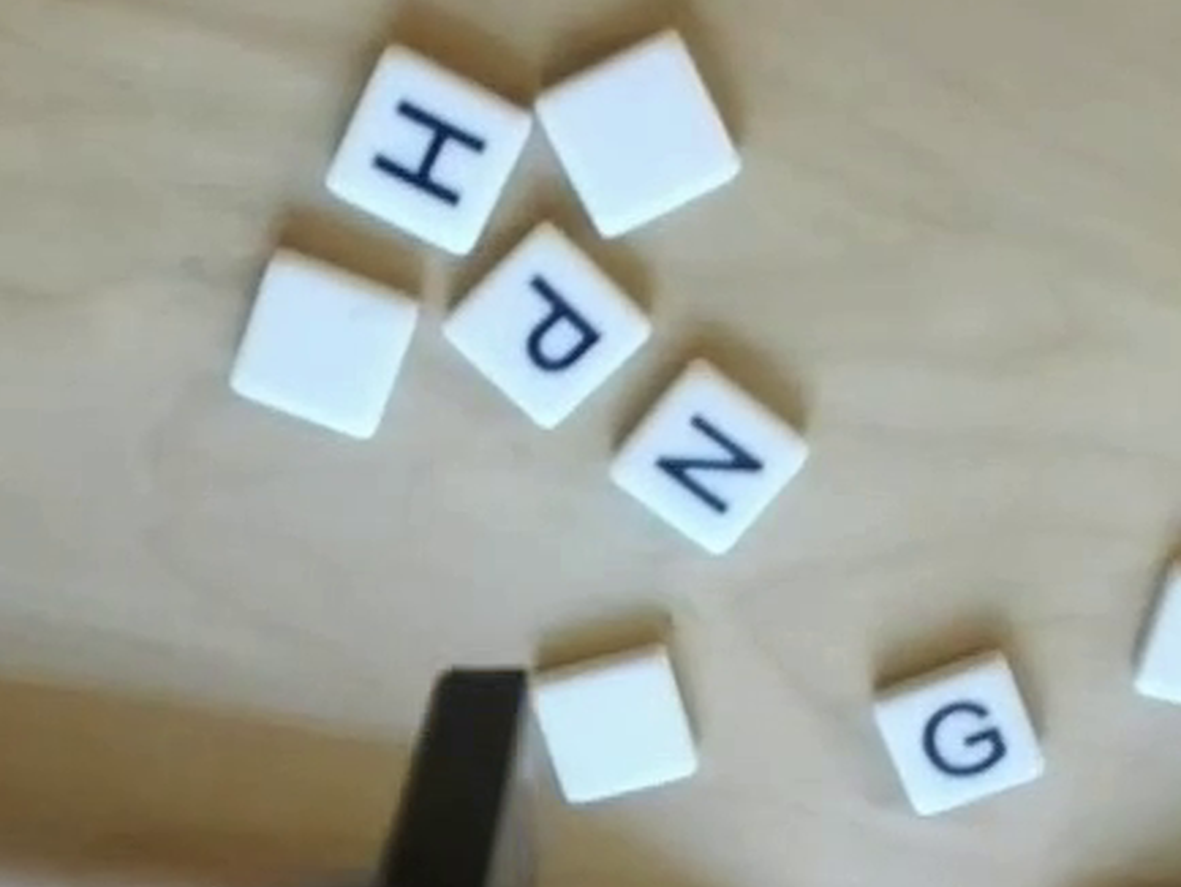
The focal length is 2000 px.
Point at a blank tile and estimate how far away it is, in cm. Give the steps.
Position in the image: (322, 346)
Edges: (250, 317), (398, 372)
Apparent size = √((398 − 250)² + (372 − 317)²) = 158 px
Real size ≈ 1.9 cm
Depth = focal length × real size / apparent size = 2000 × 1.9 / 158 = 24.1 cm
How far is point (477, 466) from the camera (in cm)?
25.3
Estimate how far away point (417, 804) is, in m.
0.132
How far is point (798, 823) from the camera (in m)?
0.275
